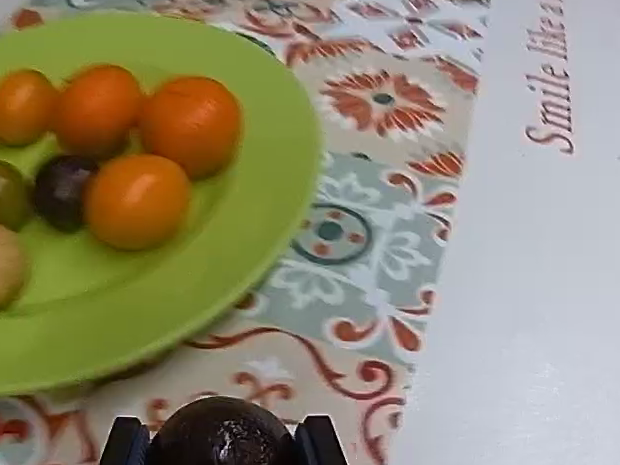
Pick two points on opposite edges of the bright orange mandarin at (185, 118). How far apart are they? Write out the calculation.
Actual span ≈ 3.7 cm
Endpoints: (150, 97), (236, 148)
Span in pixels = √((236 - 150)² + (148 - 97)²) = 100 px
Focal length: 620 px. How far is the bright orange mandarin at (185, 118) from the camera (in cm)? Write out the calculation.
Depth = focal length · actual span / span in pixels = 620 · 3.7 / 100 = 22.9 cm
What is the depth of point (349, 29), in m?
0.317
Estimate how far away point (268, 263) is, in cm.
18.6
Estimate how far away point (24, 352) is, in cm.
17.6
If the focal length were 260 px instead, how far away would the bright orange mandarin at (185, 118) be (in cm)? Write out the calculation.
Depth = focal length · actual span / span in pixels = 260 · 3.7 / 100 = 9.6 cm
